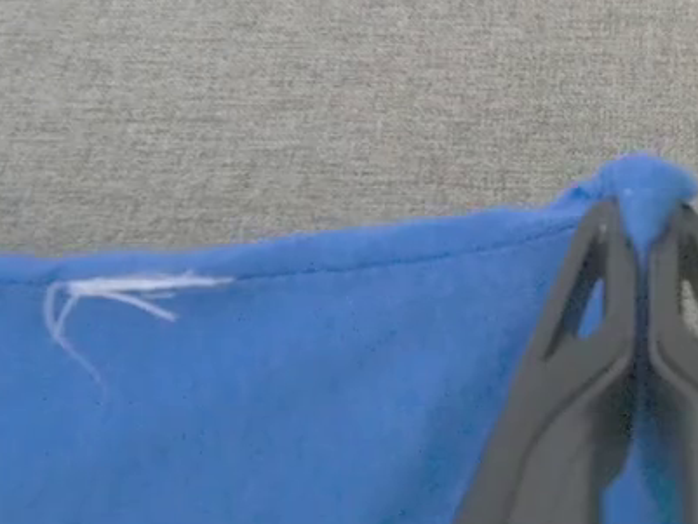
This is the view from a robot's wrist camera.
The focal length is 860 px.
From where this photo was taken, how far away is the spot at pixel column 46, row 422?
1. 578 mm 2. 170 mm 3. 313 mm 4. 92 mm
2
From where this photo was taken, how far away is the spot at pixel column 338, row 114?
1. 70 mm 2. 118 mm 3. 41 mm 4. 200 mm
4
From where this photo was taken, how far away is the spot at pixel column 608, row 126?
1. 181 mm 2. 300 mm
1
From where this photo was taken, how far away is the spot at pixel column 56, row 289?
1. 178 mm 2. 299 mm 3. 106 mm 4. 503 mm
1
From where this photo was taken, how far away is the spot at pixel column 488, row 183?
1. 184 mm 2. 298 mm
1
From where this photo was taken, how far away is the spot at pixel column 538, row 108?
1. 106 mm 2. 187 mm 3. 34 mm 4. 60 mm
2
Give me the depth of the spot at pixel column 77, row 343.
1. 57 mm 2. 172 mm 3. 99 mm
2
